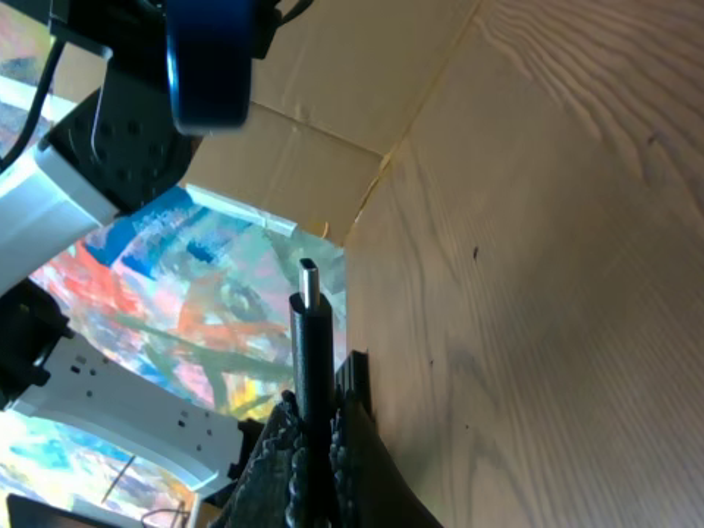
For the surface at <700, 148> and the surface at <559, 299>, whose distance to the camera is larger?
a: the surface at <559, 299> b: the surface at <700, 148>
=> a
What's the z-distance of the surface at <292, 415> from the camera?
a: 4 centimetres b: 9 centimetres
=> b
Which sits further from the lens, the surface at <581, 104> or the surface at <21, 489>?
a: the surface at <581, 104> b: the surface at <21, 489>
=> b
